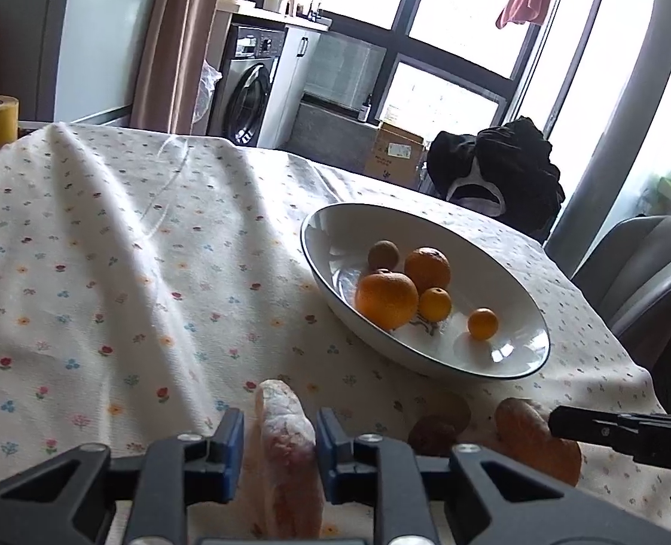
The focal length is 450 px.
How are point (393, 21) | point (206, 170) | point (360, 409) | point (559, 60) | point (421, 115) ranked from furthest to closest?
1. point (421, 115)
2. point (393, 21)
3. point (559, 60)
4. point (206, 170)
5. point (360, 409)

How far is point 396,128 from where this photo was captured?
2.602 m

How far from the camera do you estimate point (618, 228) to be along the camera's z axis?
46.64 inches

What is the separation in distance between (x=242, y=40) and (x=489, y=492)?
1.795 meters

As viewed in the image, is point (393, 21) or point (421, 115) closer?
point (393, 21)

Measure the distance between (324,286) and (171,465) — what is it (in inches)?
7.55

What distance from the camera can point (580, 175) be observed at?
4.203 ft

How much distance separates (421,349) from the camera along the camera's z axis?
0.995ft

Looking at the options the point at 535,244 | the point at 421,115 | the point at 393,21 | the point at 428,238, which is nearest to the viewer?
the point at 428,238

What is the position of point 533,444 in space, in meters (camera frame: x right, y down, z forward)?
(0.115, 0.093, 0.220)

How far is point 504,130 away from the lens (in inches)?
51.88

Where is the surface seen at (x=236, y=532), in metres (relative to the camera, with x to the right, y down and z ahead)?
(-0.039, 0.107, 0.157)

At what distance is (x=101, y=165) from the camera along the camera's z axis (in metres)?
0.378

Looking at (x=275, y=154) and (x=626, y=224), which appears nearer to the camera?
(x=275, y=154)

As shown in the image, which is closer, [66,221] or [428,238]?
[66,221]

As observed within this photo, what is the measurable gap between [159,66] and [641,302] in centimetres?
139.1

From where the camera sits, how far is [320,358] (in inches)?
10.46

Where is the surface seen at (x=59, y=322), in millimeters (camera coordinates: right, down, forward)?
(-153, 26, 213)

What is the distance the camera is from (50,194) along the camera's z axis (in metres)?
0.317

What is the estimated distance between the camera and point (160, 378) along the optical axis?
0.207 meters

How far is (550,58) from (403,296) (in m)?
2.475

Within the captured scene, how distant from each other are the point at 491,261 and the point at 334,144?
260.1 cm

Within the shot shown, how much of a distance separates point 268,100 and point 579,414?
2236mm
